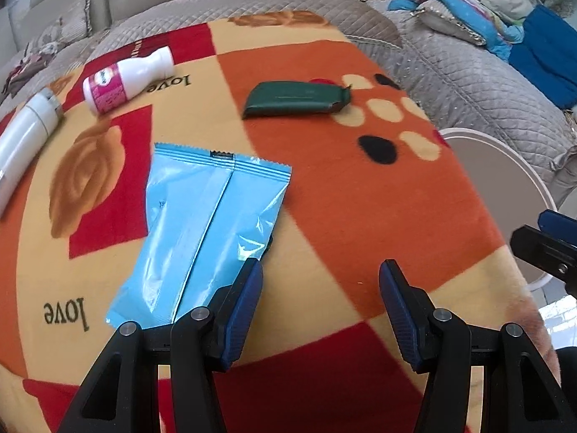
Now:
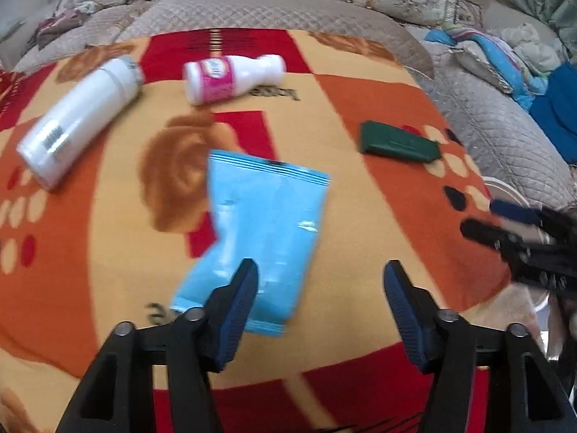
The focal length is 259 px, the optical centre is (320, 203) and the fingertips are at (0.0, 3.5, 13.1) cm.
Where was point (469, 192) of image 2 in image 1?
[404, 138]
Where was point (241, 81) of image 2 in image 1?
[132, 82]
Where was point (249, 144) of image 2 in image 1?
[130, 140]
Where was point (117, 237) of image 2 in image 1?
[32, 249]
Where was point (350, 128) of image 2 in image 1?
[237, 96]
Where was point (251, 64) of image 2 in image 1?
[138, 62]
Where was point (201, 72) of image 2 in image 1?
[92, 85]
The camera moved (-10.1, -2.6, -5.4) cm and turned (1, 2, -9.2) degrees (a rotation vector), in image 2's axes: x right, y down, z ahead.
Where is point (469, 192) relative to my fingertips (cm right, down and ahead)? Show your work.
Same point in image 1: (404, 138)
Lens distortion: too large to triangulate
Depth by eye ≈ 26.7 cm
Right of the camera ≈ 17.5 cm
Down from the camera ≈ -1.4 cm
From the fingertips = (right, down, depth) - fingertips = (17.5, -1.4, 26.7) - (0.0, 3.5, 13.1) = (17.5, -4.9, 13.6) cm
Between the fingers? no
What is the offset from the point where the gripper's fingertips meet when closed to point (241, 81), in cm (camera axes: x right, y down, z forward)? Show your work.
Same point in image 1: (132, 82)
Lens distortion: too large to triangulate
Depth by eye ≈ 24.5 cm
Right of the camera ≈ -8.4 cm
Down from the camera ≈ -13.0 cm
From the fingertips = (right, down, depth) - fingertips = (-8.4, -13.0, 24.5) - (0.0, 3.5, 13.1) = (-8.4, -16.5, 11.4) cm
Between the fingers? no
